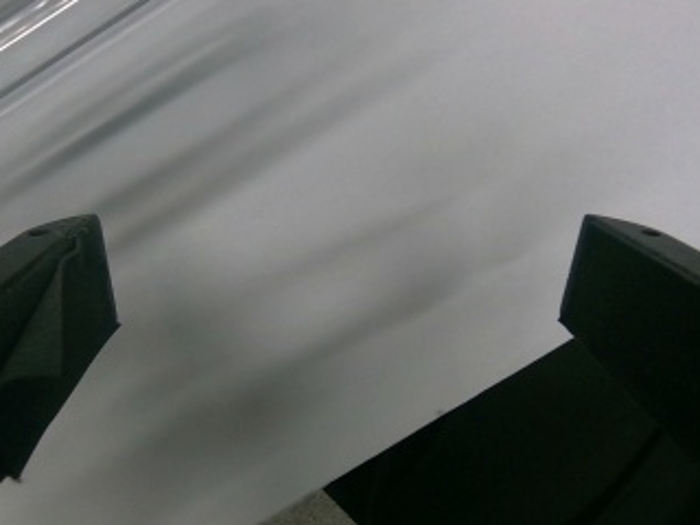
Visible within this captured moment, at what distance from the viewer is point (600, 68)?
11.7 centimetres

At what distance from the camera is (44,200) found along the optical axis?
0.098 metres

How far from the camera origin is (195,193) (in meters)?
0.104

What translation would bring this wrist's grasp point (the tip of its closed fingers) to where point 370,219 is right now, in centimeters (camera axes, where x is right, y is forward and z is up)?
(0.8, 0.6, 0.6)

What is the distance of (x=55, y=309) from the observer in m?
0.070

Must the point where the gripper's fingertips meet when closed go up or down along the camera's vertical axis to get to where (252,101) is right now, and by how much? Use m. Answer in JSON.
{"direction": "up", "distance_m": 0.031}

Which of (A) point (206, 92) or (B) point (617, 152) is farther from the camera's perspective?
(B) point (617, 152)

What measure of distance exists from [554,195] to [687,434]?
65mm

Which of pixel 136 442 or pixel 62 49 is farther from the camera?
pixel 136 442

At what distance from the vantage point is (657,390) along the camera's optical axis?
0.251 ft

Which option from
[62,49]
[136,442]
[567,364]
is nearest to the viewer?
[62,49]

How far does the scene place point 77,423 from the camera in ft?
0.359

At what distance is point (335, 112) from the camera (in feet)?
0.350

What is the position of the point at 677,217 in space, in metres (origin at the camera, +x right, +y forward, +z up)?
(0.085, 0.130, 0.012)

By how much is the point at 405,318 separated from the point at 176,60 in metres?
0.079

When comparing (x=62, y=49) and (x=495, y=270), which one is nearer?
(x=62, y=49)

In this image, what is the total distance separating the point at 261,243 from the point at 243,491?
0.066 metres

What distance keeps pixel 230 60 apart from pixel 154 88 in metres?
0.017

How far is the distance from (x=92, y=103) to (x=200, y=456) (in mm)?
87

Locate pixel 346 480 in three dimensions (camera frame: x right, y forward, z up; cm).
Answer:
(-0.1, 13.0, -6.0)

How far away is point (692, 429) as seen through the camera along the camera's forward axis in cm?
7.1

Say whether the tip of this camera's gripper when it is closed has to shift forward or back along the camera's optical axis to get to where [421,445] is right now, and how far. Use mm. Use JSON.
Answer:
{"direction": "forward", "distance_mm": 26}

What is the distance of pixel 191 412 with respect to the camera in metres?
0.115

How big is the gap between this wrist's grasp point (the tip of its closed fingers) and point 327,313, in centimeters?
1.9

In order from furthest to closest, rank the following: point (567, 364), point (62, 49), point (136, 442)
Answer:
point (567, 364), point (136, 442), point (62, 49)

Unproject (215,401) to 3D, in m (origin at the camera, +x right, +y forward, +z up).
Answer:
(-0.033, 0.115, -0.034)
